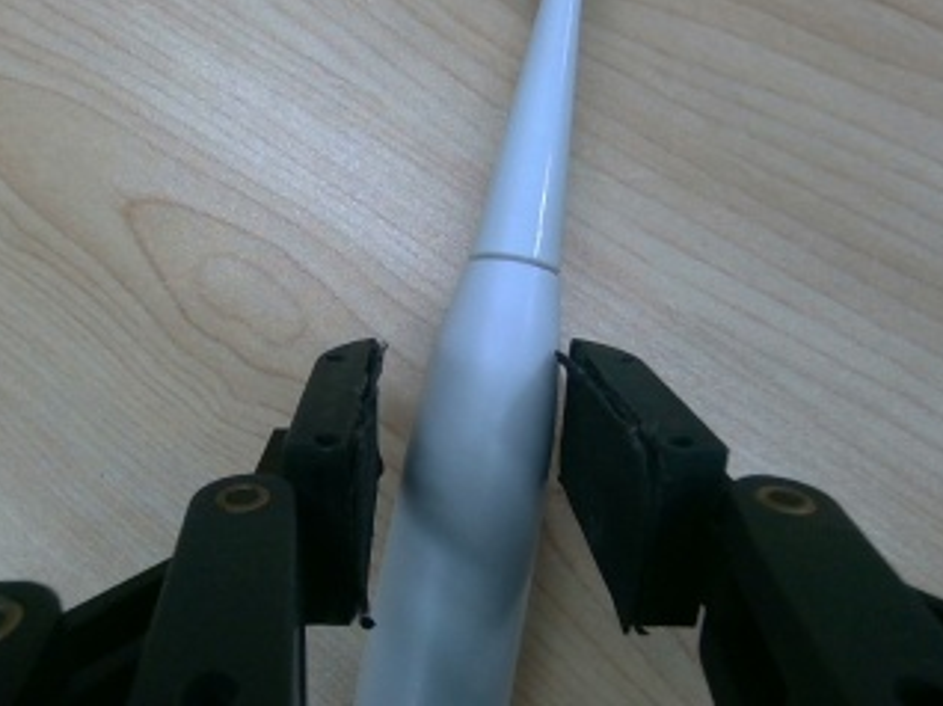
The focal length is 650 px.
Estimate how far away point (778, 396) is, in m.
0.119
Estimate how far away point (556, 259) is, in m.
0.095
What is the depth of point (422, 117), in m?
0.128
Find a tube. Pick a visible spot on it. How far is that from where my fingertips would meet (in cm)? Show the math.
Where the fingertips would meet: at (467, 387), depth ≈ 11.2 cm
Tube: at (452, 606), depth ≈ 8.5 cm
Ahead = object depth - fingertip depth = 8.5 - 11.2 = -2.7 cm
Right of the fingertips ≈ -0.4 cm
Down from the fingertips ≈ 2.8 cm
Total distance = √(ahead² + right² + down²) = √((-2.7)² + (-0.4)² + 2.8²) = 3.9 cm
